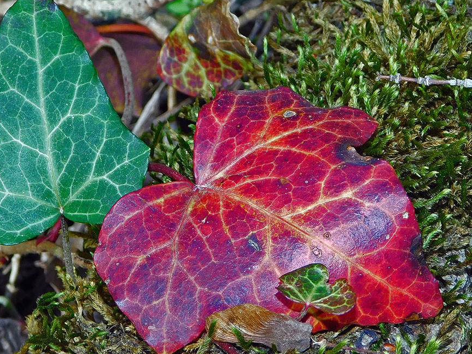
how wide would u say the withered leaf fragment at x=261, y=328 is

Around 0.6 cm.

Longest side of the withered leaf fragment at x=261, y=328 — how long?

Around 2.0 cm.

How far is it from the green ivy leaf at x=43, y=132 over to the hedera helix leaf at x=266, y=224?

Around 4.9 cm.

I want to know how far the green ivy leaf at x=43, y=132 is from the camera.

Around 13.4 cm.

